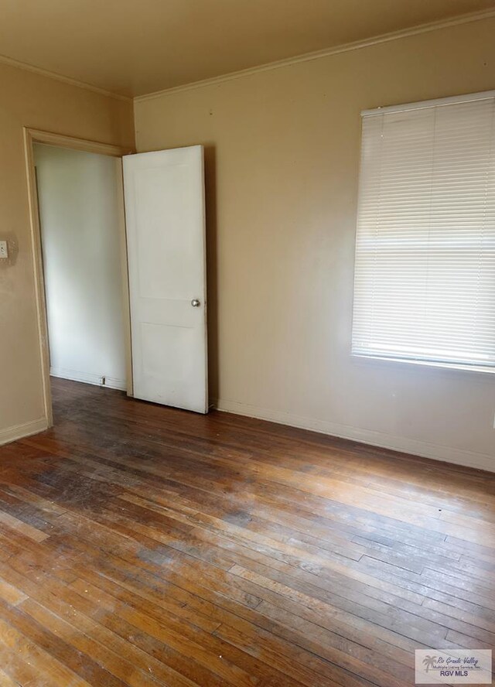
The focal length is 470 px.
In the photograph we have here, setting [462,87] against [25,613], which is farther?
[462,87]

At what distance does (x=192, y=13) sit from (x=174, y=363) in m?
2.49

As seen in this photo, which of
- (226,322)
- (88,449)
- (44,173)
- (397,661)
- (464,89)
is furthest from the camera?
(44,173)

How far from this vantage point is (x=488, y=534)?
2.30 meters

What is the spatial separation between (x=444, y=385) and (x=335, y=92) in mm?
2058

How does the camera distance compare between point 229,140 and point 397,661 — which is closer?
point 397,661

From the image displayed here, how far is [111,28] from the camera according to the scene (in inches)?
109

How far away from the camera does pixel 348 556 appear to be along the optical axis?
2.14 m

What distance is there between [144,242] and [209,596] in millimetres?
2942

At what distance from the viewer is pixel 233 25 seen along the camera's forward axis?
2.73 m

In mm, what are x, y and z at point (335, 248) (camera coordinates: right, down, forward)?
(612, -660, 3301)

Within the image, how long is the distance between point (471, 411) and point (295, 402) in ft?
4.10

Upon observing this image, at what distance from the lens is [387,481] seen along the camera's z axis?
2.85 m

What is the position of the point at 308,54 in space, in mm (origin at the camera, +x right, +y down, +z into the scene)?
(412, -1936, 3174)

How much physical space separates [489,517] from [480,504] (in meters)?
0.13

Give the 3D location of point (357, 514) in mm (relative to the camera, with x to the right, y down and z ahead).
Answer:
(579, 900, 2488)

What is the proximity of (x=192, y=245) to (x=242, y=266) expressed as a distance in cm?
43

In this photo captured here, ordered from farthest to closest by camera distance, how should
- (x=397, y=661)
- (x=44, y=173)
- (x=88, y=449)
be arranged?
(x=44, y=173) → (x=88, y=449) → (x=397, y=661)

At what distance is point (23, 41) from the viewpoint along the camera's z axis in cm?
292

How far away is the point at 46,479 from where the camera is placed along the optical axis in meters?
2.87

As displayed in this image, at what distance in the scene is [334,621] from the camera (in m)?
1.77

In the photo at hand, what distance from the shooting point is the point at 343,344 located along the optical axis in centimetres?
338
